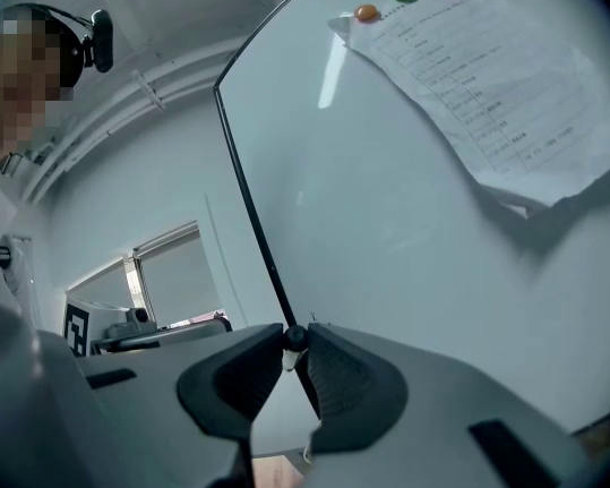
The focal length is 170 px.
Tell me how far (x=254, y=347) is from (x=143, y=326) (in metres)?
0.179

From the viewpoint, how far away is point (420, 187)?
13.8 cm

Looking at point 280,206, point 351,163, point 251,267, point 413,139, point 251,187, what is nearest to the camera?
point 413,139

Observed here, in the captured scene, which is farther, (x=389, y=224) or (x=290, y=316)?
(x=290, y=316)

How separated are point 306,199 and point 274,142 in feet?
0.340

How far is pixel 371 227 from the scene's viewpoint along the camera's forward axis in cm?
17.1

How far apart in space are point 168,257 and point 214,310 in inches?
22.37

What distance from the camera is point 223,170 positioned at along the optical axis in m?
1.087

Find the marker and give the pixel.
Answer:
[294,340]

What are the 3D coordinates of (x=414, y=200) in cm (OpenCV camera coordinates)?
(10.2, -4.0, 14.3)

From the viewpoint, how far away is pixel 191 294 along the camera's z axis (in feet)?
3.613

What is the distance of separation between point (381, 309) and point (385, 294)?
1.9 centimetres

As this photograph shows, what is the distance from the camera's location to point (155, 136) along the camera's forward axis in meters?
1.064

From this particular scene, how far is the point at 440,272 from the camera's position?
0.454 feet

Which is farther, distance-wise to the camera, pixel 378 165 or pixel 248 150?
pixel 248 150

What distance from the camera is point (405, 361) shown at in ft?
0.179

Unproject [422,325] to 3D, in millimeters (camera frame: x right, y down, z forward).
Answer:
(125, 85, 153)

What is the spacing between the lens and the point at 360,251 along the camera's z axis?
183 mm
